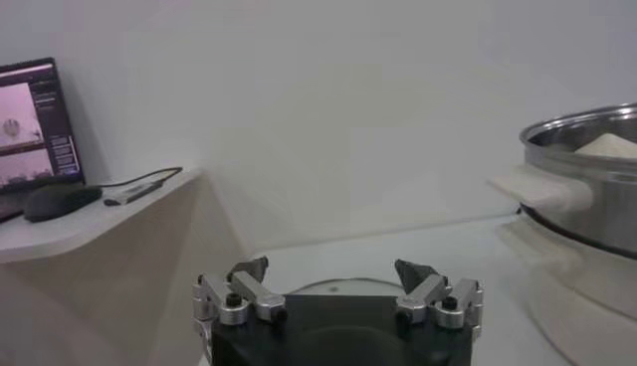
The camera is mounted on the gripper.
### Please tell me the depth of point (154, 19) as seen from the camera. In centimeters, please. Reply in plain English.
The distance from the camera to point (154, 19) comes out to 59.9 cm.

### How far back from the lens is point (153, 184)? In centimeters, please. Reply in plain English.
Point (153, 184) is at a depth of 50.2 cm.

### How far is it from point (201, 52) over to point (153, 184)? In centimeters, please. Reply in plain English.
The distance separating point (201, 52) and point (153, 184) is roughly 27.1 cm.

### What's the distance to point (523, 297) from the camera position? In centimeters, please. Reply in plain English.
Point (523, 297) is at a depth of 42.2 cm.

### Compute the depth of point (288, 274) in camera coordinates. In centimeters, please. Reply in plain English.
In this image, the depth of point (288, 274) is roughly 59.0 cm.

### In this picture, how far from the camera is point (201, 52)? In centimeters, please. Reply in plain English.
Point (201, 52) sits 60.9 cm from the camera.

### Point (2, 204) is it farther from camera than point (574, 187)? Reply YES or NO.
YES.

